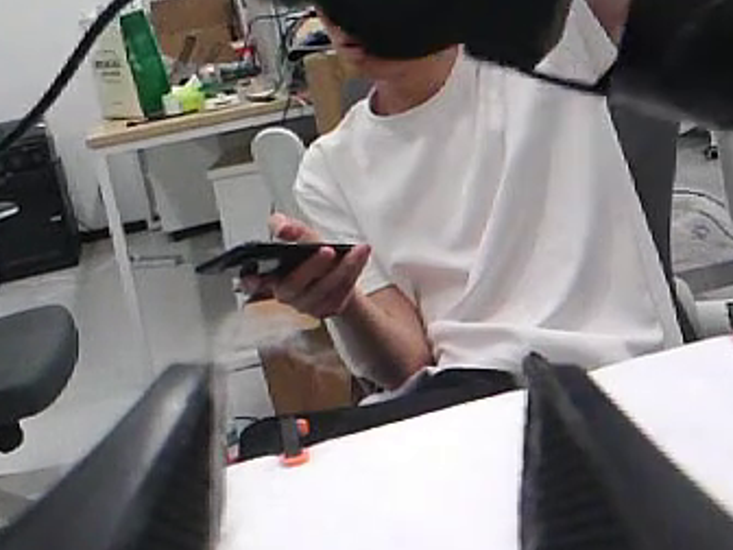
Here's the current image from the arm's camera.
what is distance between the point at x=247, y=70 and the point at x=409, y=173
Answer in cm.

Somewhere around 226.1cm.

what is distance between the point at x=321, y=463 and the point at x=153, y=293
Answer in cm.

Somewhere around 293.4cm.

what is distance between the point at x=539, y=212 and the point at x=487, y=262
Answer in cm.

Somewhere around 7.6cm.

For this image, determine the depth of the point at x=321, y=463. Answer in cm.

69.2cm from the camera.

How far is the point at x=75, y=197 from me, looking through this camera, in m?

Approximately 4.263m.

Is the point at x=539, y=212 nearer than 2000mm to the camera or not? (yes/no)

Yes

